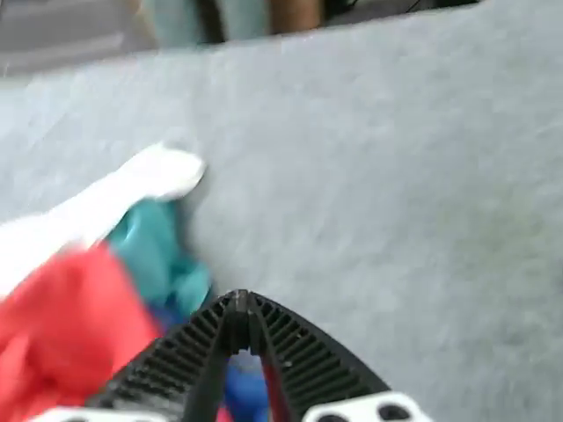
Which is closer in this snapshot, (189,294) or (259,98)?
(189,294)

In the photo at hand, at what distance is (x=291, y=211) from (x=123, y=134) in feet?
0.54

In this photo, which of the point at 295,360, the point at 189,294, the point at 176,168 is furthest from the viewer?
the point at 176,168

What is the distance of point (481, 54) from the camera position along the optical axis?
0.32m

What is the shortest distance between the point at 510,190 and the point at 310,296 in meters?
0.17

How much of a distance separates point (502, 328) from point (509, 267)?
1.70 inches

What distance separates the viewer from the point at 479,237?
0.972ft

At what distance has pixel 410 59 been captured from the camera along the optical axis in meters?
0.33

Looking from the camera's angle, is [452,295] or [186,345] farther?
[452,295]

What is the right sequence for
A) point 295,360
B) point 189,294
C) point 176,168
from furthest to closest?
point 176,168 → point 189,294 → point 295,360

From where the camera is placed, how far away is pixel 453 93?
32.0 centimetres

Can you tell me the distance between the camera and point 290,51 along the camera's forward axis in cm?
34.7

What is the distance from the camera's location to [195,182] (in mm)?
333

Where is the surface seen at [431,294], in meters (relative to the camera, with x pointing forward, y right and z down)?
(0.294, 0.116, 0.064)

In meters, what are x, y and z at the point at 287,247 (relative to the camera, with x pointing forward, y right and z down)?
(0.316, 0.012, 0.032)

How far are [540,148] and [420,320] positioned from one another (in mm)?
159

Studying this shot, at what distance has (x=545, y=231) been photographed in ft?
0.95

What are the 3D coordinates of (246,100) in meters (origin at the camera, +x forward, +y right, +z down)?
(0.344, -0.022, -0.091)

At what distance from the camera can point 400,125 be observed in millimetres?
321

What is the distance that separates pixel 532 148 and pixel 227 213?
9.46 inches

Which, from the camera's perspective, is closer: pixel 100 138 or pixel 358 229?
pixel 358 229

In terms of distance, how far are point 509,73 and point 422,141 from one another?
0.09 metres

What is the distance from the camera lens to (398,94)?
1.071 ft
